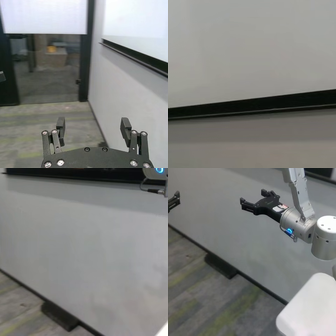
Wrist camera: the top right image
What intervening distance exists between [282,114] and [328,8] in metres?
0.363

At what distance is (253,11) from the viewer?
0.822 meters

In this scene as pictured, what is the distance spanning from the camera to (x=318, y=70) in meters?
0.749

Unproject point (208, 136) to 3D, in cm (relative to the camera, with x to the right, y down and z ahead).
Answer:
(-18.1, 22.2, 103.1)

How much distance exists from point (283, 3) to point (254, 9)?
99 mm

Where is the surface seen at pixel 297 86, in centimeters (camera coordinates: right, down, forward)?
(14.8, 0.9, 79.1)

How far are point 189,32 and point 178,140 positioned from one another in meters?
0.491

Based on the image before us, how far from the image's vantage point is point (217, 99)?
37.89 inches

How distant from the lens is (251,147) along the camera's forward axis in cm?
93.4

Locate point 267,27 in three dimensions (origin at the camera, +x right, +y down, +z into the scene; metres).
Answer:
(0.049, -0.180, 0.807)

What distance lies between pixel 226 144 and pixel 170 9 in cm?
56.8

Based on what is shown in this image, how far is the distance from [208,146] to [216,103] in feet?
0.682

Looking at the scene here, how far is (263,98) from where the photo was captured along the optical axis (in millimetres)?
860

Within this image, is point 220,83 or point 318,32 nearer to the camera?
point 318,32

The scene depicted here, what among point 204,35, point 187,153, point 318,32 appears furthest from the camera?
point 187,153

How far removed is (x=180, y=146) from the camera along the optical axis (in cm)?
113.2

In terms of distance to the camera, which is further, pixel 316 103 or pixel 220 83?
pixel 220 83

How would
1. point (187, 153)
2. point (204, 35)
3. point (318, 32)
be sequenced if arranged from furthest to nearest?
point (187, 153)
point (204, 35)
point (318, 32)

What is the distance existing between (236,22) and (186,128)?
0.519 meters

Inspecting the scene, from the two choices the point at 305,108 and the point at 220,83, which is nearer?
the point at 305,108

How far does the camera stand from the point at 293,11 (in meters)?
0.759

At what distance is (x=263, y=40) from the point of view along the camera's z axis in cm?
82.0

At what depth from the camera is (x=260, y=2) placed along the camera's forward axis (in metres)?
0.805
